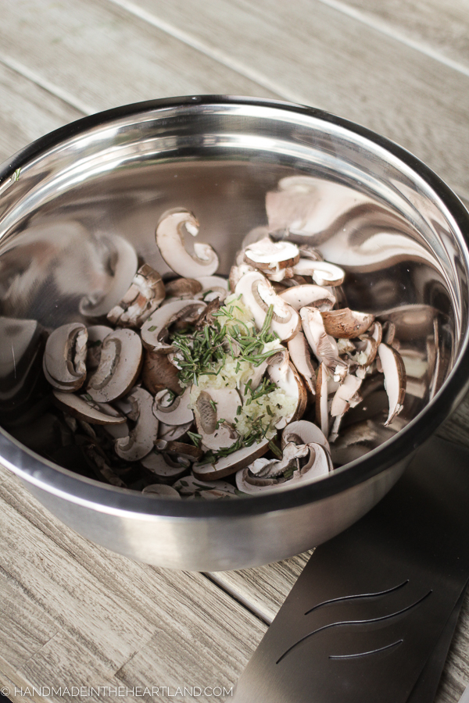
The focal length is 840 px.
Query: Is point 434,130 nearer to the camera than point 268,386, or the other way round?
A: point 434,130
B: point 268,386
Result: B
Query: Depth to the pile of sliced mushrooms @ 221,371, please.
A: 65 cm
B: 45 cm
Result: B
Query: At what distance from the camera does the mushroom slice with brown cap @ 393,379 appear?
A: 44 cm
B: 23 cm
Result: A
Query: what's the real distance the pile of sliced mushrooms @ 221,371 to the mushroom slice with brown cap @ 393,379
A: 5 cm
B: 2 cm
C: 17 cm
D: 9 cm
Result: D
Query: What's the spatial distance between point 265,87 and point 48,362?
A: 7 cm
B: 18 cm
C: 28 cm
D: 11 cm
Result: C
